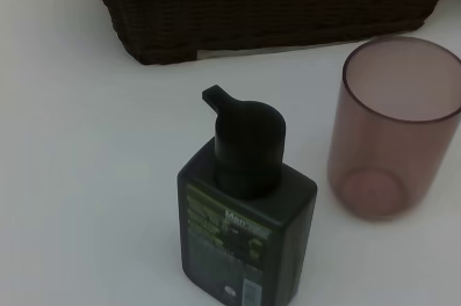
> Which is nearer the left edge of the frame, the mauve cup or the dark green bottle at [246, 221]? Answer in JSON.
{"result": "the dark green bottle"}
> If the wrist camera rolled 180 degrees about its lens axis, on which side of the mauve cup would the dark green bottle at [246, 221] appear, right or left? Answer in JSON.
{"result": "right"}
